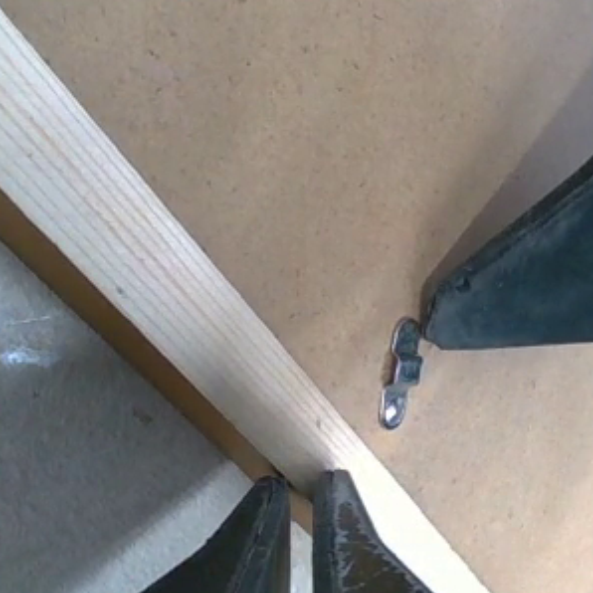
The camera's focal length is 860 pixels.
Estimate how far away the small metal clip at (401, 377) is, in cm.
17.4
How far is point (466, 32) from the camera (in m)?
0.17
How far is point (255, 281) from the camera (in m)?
0.14
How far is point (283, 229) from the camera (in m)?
0.15
